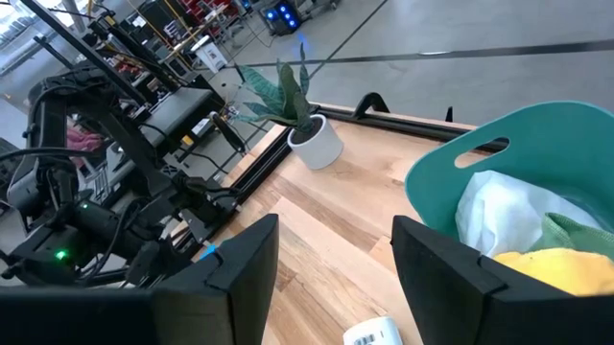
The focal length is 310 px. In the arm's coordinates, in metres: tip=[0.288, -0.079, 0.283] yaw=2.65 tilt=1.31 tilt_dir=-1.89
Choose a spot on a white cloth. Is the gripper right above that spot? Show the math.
White cloth: pixel (514, 216)
Where the gripper would land: below the image
Gap right in the image ≈ 0.085 m
Gap up in the image ≈ 0.137 m
Image right, in the arm's axes = (cos(yaw), sin(yaw)) = (cos(2.65), sin(2.65)) = (-0.882, 0.472)
Image up, in the arm's axes = (-sin(yaw), cos(yaw)) = (-0.472, -0.882)
Move = gap right × image right + gap up × image up = 0.085 × (-0.882, 0.472) + 0.137 × (-0.472, -0.882) = (-0.140, -0.081) m
Goal = tip + move = (0.288, -0.079) + (-0.140, -0.081) = (0.148, -0.160) m
Length of the move = √((-0.140)² + (-0.081)²) = 0.162 m
Lined up (within 0.02 m)? 0.162 ≥ 0.02, so no
